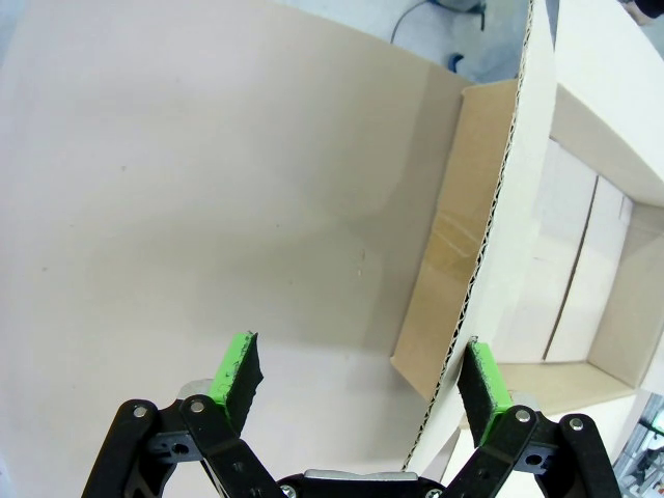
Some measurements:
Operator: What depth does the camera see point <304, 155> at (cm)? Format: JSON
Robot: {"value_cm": 26.8}
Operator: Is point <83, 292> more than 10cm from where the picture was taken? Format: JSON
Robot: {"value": true}
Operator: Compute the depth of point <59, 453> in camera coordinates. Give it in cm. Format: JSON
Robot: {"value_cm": 25.2}
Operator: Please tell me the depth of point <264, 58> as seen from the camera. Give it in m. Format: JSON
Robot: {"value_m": 0.243}
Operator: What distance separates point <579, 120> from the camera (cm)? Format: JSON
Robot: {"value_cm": 25.3}
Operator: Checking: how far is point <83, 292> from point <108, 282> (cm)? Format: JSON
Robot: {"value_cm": 2.3}
